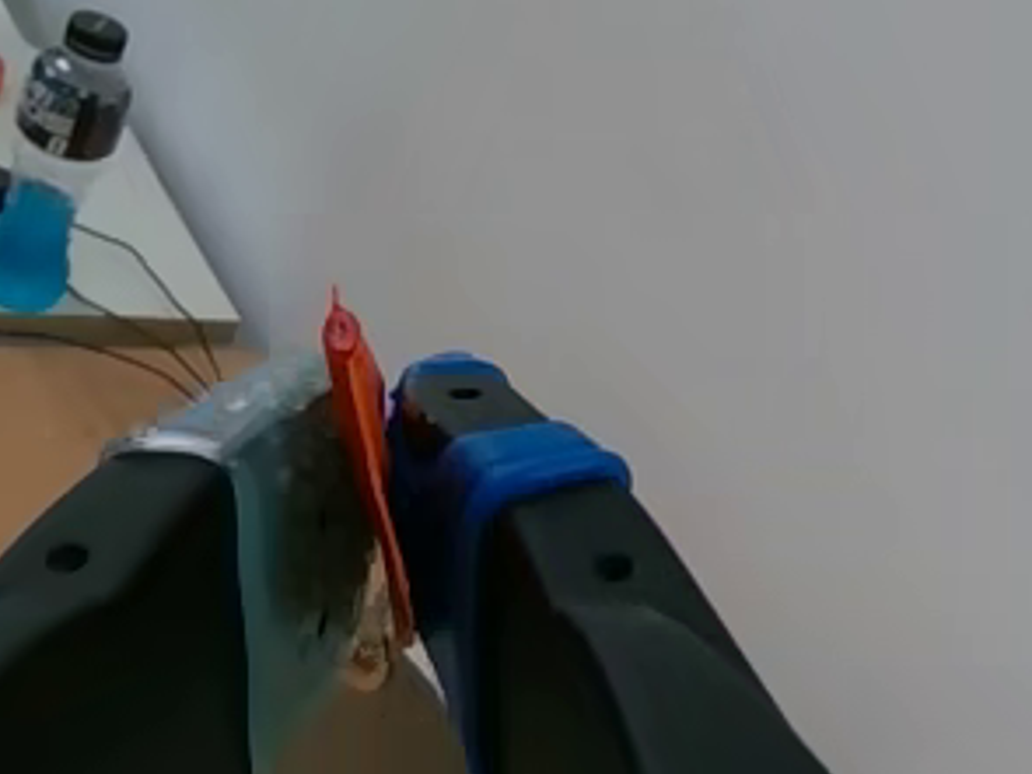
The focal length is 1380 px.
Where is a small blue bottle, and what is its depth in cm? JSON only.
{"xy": [78, 99], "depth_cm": 90.3}
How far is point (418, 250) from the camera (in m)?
0.958
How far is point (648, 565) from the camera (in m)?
0.092
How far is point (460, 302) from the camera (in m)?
0.921
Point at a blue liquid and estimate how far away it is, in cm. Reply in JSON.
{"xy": [22, 250], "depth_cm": 98.7}
